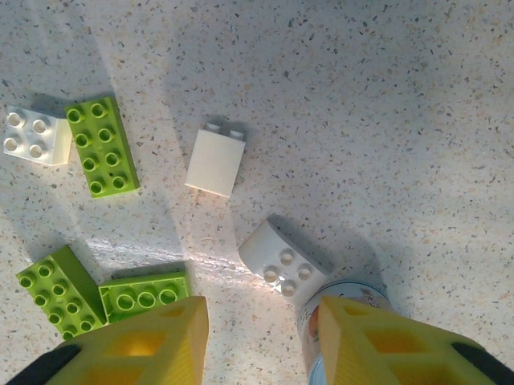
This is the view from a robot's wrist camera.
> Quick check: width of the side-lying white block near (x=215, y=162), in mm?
About 31 millimeters.
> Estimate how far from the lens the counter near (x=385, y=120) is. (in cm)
About 21.2 centimeters.
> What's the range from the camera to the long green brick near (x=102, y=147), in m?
About 0.208 meters.
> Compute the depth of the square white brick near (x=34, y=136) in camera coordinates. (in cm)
About 19.8 centimeters.
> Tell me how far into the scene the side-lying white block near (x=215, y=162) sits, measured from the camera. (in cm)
About 20.3 centimeters.
